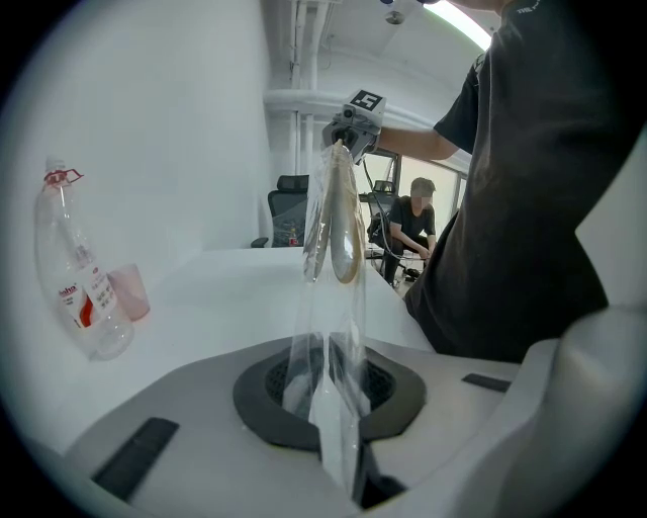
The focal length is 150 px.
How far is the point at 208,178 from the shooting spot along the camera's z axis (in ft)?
1.655

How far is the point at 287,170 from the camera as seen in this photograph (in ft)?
5.762

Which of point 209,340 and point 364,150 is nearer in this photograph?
point 209,340

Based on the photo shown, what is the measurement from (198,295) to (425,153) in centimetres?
64.6

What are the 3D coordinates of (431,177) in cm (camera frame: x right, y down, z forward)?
(194.7, -147.0, 225.9)

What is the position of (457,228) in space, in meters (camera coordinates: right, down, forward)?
(0.182, -0.041, 0.167)

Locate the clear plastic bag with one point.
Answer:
[330, 343]

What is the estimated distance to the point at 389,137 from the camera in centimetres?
29.1

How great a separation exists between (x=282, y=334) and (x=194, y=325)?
0.161 metres

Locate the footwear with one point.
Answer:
(344, 237)

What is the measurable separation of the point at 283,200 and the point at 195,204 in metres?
0.896

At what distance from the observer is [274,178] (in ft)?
5.922

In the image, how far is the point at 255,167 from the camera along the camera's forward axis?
3.752 ft

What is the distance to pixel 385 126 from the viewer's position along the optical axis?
0.278 m

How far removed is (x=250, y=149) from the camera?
0.964 m

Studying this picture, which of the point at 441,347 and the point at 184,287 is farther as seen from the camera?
the point at 184,287

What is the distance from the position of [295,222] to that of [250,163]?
23.68 inches

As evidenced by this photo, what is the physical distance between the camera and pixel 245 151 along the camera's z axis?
873mm
